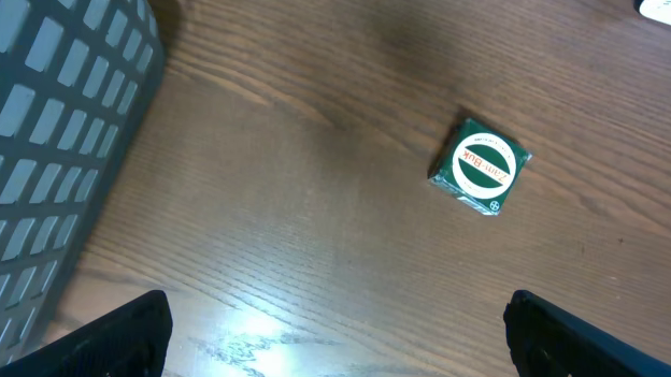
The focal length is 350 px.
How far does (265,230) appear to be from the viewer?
1.029 ft

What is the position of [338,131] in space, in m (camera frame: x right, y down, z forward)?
(0.002, -0.053, 0.323)

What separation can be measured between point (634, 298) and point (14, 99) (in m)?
0.482

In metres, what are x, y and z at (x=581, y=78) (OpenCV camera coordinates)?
(0.238, -0.106, 0.335)

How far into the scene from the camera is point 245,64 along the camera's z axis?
1.066 ft

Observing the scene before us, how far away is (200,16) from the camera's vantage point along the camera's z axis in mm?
327

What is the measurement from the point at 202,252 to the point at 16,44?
198mm

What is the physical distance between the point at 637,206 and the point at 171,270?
435 millimetres

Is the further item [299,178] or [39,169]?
[299,178]

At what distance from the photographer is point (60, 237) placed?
0.841ft

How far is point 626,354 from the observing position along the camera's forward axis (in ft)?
0.199

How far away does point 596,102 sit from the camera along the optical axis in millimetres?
334

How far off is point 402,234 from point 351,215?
50mm

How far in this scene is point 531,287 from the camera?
318 millimetres

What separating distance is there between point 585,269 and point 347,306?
0.223 metres

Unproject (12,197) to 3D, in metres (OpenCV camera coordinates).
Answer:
(-0.179, 0.005, 0.190)

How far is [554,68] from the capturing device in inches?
13.20

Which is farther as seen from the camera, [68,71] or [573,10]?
[573,10]

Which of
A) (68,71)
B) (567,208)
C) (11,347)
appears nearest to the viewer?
(68,71)

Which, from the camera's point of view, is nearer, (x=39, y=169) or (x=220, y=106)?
(x=39, y=169)

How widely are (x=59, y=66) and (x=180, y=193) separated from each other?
14.6cm

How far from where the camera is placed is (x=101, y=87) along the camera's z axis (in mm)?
228

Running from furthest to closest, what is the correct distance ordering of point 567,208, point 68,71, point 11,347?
point 567,208 > point 11,347 > point 68,71
